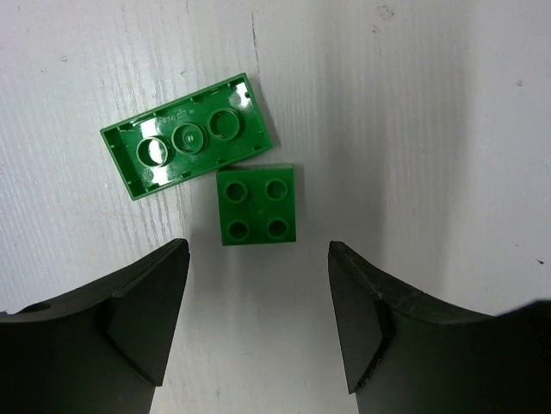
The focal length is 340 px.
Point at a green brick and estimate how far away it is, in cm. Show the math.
Location: (211, 128)
Edges: (117, 166), (258, 110)
Size in pixels = sqrt((258 - 117)^2 + (166 - 110)^2) = 152 px
Physical size ≈ 6.4 cm
Distance = focal length * physical size / size in pixels = 340 * 6.4 / 152 = 14.3 cm
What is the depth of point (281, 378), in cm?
18.0
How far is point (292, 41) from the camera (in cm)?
14.2
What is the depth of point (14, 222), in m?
0.157
